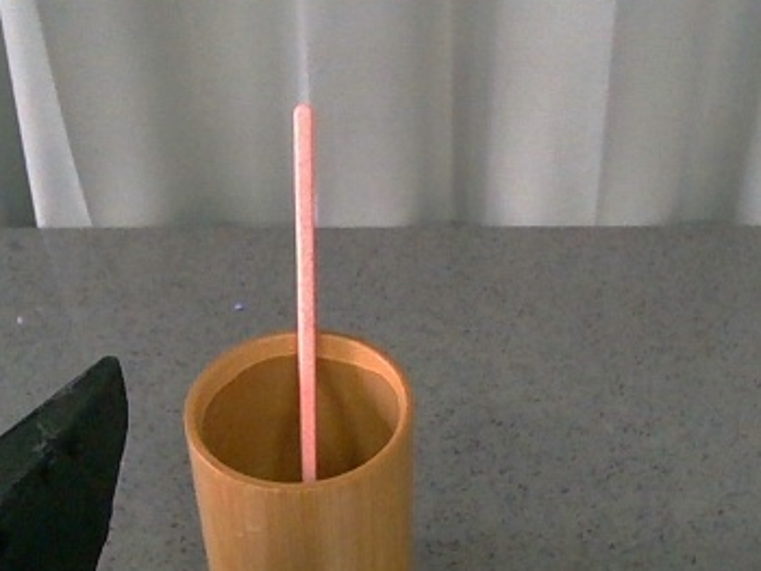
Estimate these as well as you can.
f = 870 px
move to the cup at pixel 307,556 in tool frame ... 0.037 m to the left, then 0.186 m down, then 0.115 m forward
